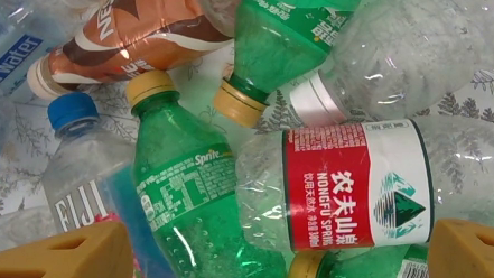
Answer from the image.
When the red label located at [327, 164] is pulled away from the yellow cap located at [243, 110], which side of the red label located at [327, 164] goes last, left or right? Return JSON.
=> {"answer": "left"}
If the red label located at [327, 164] rested centered on top of the yellow cap located at [243, 110], would it hide the yellow cap located at [243, 110] from a camera looking straight down? Return JSON.
=> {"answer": "yes"}
If you cropped rows off the bottom of the photo one at a time, which of the red label located at [327, 164] or the yellow cap located at [243, 110] would disappear first? Return JSON.
=> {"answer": "the red label"}
Of the statements the blue cap located at [76, 105] is nearer or the red label located at [327, 164] is nearer, regarding closeness to the lens, which one holds? Return JSON.
=> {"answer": "the red label is nearer"}
If a card slides sideways across the lens and the yellow cap located at [243, 110] is still visible after the blue cap located at [76, 105] is hidden, which side did the card come from, right or left? Return JSON.
=> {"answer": "left"}
If a tool must reach the red label located at [327, 164] from the side facing the blue cap located at [76, 105], is that right or left, from the camera's view? Return JSON.
=> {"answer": "left"}
